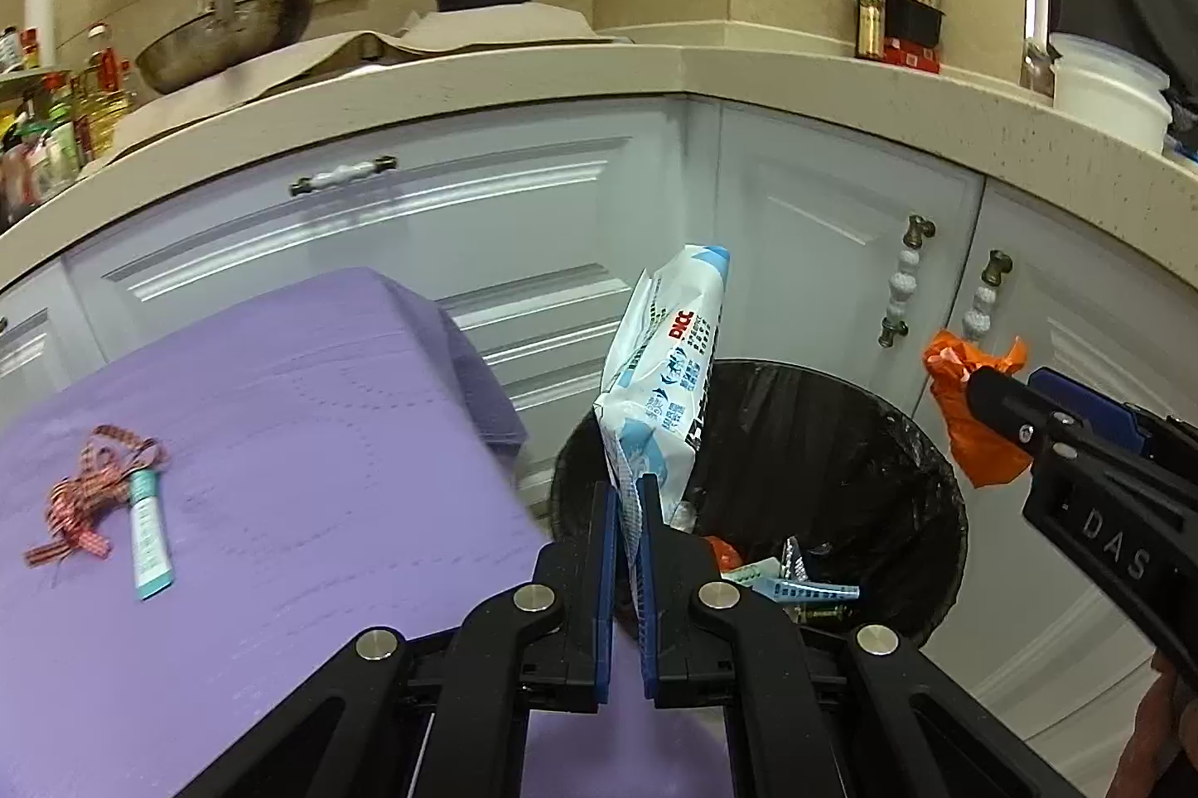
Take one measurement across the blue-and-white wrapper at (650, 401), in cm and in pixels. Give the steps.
Physical size: about 3.0 cm
Endpoints: (598, 394), (703, 409)
Apparent size = sqrt((703 - 598)^2 + (409 - 394)^2) = 106 px
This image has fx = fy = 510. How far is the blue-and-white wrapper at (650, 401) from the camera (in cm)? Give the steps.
Distance = focal length * physical size / apparent size = 510 * 3.0 / 106 = 14.4 cm
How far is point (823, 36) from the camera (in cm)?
67.2
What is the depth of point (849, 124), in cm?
36.2
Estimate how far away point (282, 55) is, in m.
0.416
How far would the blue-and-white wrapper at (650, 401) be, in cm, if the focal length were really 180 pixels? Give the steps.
Distance = focal length * physical size / apparent size = 180 * 3.0 / 106 = 5.1 cm
